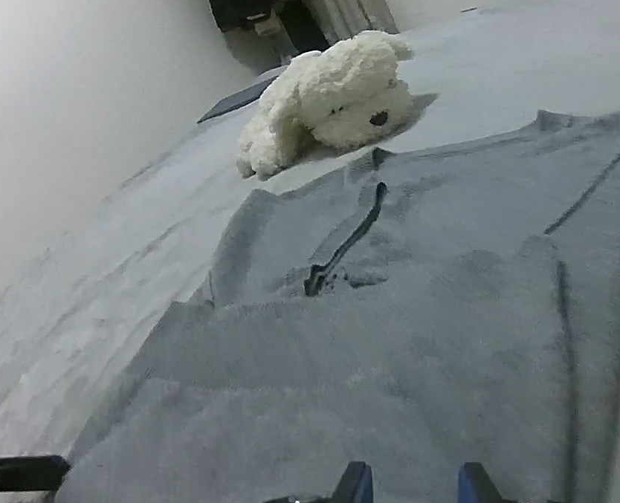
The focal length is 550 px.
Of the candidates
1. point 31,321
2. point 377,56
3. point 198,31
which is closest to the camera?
point 377,56

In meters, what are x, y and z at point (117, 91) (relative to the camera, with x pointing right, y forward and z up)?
(-0.799, 2.102, 0.668)

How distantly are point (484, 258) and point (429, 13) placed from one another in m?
2.514

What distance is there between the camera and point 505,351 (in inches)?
7.69

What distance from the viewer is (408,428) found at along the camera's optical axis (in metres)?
0.189

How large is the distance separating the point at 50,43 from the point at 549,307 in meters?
2.195

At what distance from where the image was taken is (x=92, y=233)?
3.368ft

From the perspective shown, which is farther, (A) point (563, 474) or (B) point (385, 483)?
(B) point (385, 483)

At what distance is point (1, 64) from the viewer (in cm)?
172.6

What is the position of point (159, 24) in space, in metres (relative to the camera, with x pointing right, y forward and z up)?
(-0.701, 2.277, 1.024)

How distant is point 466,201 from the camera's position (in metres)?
0.333

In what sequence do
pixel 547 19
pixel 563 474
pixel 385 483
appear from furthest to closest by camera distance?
pixel 547 19
pixel 385 483
pixel 563 474

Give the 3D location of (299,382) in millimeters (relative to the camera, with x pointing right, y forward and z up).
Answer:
(-6, 256, -61)

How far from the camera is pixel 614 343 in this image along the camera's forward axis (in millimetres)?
175

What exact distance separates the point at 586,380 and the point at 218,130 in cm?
124.1

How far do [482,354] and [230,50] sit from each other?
2640 millimetres

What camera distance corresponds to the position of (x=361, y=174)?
0.484 metres

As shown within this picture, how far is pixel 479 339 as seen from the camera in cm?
20.8

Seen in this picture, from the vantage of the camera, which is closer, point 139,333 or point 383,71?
point 139,333

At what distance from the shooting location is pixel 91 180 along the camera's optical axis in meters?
1.983

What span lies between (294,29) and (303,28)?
4.7 cm

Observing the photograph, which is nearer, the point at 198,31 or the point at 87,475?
the point at 87,475

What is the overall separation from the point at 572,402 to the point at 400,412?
0.066 meters
